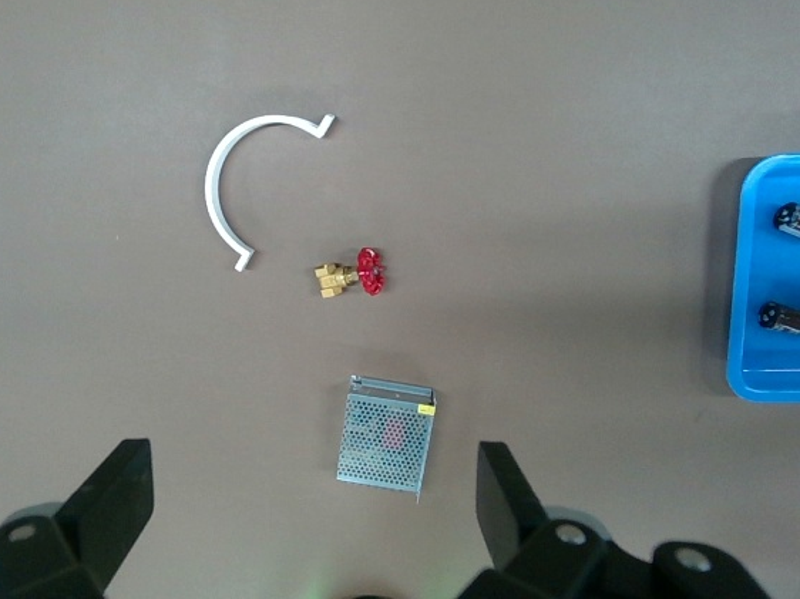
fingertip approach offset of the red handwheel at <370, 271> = 42.7 centimeters.
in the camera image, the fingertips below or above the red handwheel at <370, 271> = Below.
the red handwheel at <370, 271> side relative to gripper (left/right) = Right.
